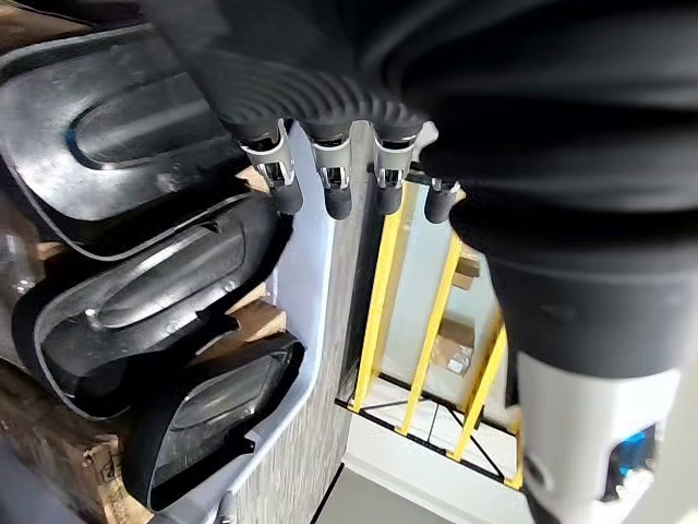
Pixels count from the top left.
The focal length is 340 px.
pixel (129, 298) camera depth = 0.342 m.
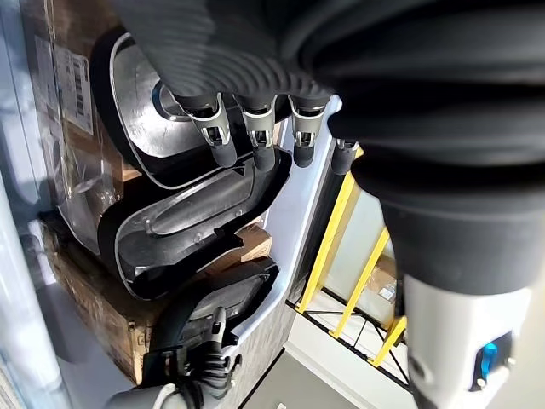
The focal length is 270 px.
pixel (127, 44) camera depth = 0.228 m.
